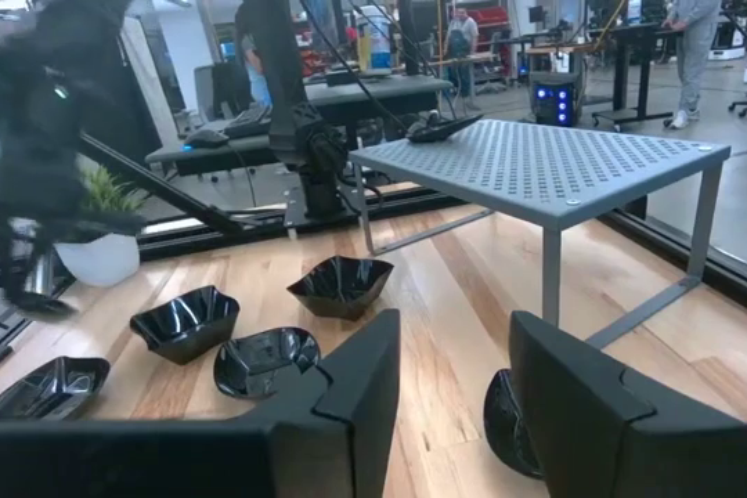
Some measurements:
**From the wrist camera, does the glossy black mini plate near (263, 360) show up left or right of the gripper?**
It's left for the glossy black mini plate near (263, 360).

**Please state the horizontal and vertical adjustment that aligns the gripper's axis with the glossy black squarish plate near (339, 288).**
To center the glossy black squarish plate near (339, 288) on the tool axis, the gripper moves 93 millimetres to the left and 159 millimetres down.

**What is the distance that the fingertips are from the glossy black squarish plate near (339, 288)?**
The fingertips are 396 millimetres from the glossy black squarish plate near (339, 288).

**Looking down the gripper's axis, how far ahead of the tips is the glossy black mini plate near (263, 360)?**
About 233 millimetres.

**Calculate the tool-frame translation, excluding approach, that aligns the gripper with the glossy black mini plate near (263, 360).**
Aligning the claw with the glossy black mini plate near (263, 360) in gripper coordinates takes 142 millimetres to the left and 172 millimetres down.

